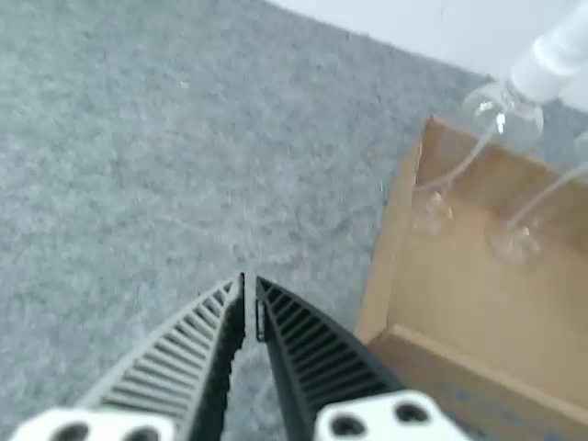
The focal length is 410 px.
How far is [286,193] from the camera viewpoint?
0.886ft

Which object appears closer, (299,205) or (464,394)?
(464,394)

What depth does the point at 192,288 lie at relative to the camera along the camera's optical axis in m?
0.221

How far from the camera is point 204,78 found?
12.35 inches

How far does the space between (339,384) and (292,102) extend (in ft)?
0.876

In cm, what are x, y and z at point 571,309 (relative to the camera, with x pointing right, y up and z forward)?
(17.8, -5.5, 26.5)

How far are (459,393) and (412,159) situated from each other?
0.136 meters

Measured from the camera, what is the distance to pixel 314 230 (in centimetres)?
25.9

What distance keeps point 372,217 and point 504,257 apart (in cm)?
9.2

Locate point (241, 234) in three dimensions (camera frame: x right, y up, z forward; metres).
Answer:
(-0.031, -0.007, 0.245)

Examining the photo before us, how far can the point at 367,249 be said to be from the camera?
259 mm

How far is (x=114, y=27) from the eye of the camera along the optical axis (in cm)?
32.4

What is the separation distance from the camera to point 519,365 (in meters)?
0.236

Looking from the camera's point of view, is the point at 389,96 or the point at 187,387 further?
the point at 389,96

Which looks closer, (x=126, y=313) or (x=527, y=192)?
(x=126, y=313)

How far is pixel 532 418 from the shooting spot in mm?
177

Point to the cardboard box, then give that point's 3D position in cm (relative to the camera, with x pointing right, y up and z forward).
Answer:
(459, 303), at (10.0, -4.8, 25.0)

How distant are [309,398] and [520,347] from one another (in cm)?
20.8
